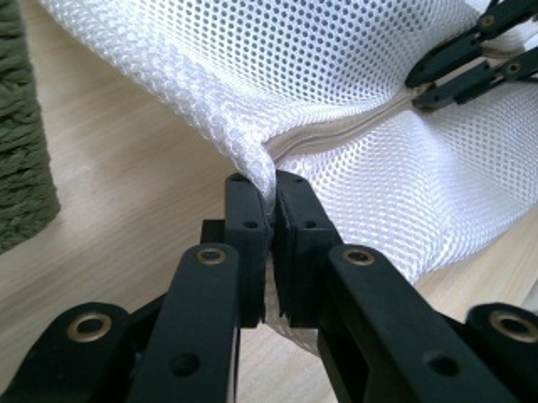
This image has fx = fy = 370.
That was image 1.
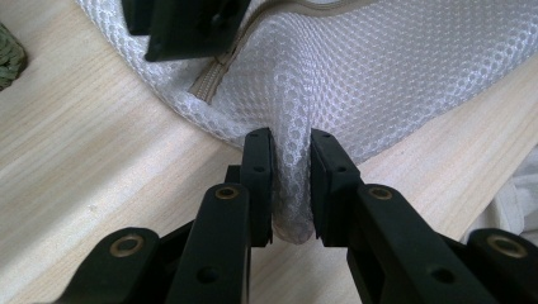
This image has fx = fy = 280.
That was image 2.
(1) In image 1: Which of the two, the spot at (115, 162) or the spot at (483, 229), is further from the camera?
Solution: The farther one is the spot at (483, 229).
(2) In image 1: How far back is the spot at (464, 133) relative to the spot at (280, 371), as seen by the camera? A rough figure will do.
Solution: The spot at (464, 133) sits 8 cm further back.
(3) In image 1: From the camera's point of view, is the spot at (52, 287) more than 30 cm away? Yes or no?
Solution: no
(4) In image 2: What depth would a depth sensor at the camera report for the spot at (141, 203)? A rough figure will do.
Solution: The depth is 11 cm.
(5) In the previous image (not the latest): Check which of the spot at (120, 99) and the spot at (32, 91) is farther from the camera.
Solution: The spot at (120, 99), by depth.
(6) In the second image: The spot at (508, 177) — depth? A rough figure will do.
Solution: The depth is 13 cm.
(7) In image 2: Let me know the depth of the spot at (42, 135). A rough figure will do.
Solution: It's roughly 11 cm from the lens.
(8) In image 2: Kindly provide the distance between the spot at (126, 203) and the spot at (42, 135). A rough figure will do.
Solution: It's about 4 cm.
